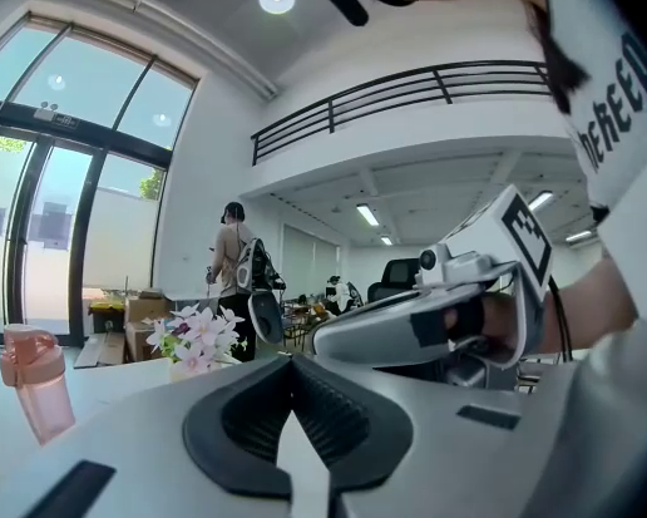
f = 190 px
camera depth of pixel (x=320, y=286) (centimeters): 512
closer one (pixel (x=391, y=121), pixel (x=296, y=325)): pixel (x=391, y=121)
viewer distance to pixel (x=277, y=116) (centimeters): 287
distance camera to pixel (x=448, y=196) (centimeters): 304
further back: pixel (x=265, y=143) or pixel (x=210, y=168): pixel (x=265, y=143)
pixel (x=277, y=116) distance from pixel (x=265, y=143) (centimeters): 63
spatial distance pixel (x=391, y=121) to pixel (x=320, y=286) (centimeters): 412
pixel (x=210, y=168)–pixel (x=448, y=196) distance (centimeters): 385
